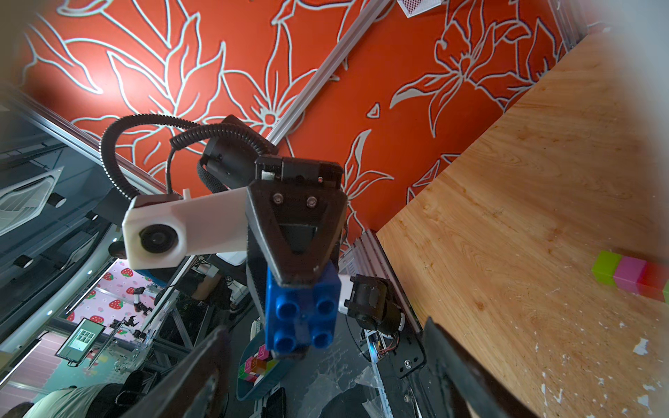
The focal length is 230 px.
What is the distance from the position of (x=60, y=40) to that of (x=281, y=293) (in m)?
0.766

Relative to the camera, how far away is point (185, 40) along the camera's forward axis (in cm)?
52.4

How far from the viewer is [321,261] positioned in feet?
0.330

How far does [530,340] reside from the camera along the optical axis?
35.0 cm

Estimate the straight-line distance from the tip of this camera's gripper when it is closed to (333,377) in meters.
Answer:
0.592

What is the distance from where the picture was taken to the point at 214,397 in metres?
0.083

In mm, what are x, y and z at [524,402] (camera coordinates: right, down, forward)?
(271, 254, 320)

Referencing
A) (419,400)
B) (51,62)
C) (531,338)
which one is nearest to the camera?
(531,338)

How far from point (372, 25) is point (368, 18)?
0.026m

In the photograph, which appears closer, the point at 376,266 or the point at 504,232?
the point at 504,232

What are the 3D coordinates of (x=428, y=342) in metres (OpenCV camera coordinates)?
(0.041, 0.053, 0.095)

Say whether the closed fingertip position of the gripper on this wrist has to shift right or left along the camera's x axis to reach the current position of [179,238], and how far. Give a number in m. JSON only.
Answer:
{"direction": "left", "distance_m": 0.094}

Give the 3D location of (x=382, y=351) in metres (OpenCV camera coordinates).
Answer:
(0.120, 0.303, 0.514)

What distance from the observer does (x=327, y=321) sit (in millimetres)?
103

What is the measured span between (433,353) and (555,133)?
638mm

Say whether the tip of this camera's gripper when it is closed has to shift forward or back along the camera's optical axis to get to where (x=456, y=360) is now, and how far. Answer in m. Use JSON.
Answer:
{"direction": "back", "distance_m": 0.021}

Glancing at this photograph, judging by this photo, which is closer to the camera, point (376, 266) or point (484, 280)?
point (484, 280)

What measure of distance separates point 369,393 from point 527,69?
0.877 m

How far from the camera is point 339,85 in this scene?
607 mm

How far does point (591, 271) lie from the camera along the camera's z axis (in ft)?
1.125

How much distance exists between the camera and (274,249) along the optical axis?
4.09 inches

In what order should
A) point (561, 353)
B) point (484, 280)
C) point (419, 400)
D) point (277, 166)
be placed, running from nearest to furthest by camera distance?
1. point (277, 166)
2. point (561, 353)
3. point (419, 400)
4. point (484, 280)

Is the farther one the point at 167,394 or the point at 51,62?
the point at 51,62

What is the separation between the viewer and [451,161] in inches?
29.33

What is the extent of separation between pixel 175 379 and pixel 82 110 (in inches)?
30.18

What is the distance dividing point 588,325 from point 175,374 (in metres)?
0.481

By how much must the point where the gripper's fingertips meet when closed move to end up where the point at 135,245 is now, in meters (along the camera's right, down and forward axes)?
(-0.113, -0.028, 0.042)
